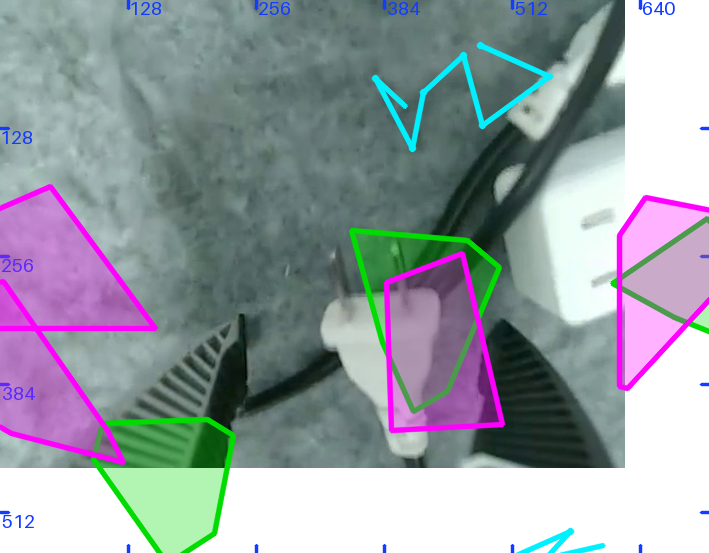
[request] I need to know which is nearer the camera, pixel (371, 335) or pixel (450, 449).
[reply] pixel (371, 335)
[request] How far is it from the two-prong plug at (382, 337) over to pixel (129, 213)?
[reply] around 62 mm
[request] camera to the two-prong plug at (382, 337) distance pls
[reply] around 106 mm
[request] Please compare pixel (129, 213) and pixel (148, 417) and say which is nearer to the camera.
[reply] pixel (148, 417)
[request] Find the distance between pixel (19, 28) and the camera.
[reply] around 101 mm
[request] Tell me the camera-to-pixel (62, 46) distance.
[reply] around 103 mm
